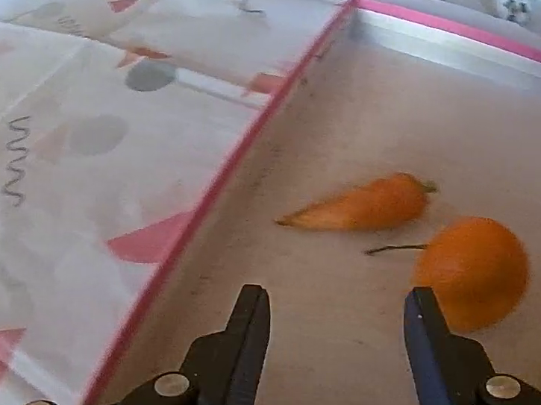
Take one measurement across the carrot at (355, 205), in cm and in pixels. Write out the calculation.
Physical size ≈ 1.9 cm
Edge pixels: (350, 187), (364, 232)
Size in pixels = √((364 - 350)² + (232 - 187)²) = 47 px
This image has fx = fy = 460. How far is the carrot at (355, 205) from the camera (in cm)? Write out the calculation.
Depth = focal length × physical size / size in pixels = 460 × 1.9 / 47 = 18.6 cm
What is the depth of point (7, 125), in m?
0.207
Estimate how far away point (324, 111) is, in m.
0.235
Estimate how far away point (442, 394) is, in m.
0.079
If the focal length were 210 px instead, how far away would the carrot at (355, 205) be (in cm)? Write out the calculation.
Depth = focal length × physical size / size in pixels = 210 × 1.9 / 47 = 8.5 cm
